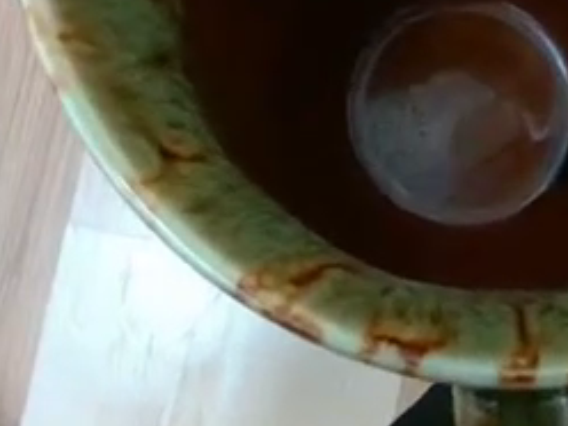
measured depth of the spot at pixel (381, 346) (inches)	2.6
the spot at pixel (390, 111) depth estimate (inches)	6.5
the spot at pixel (553, 147) distance from lens (inches)	6.1
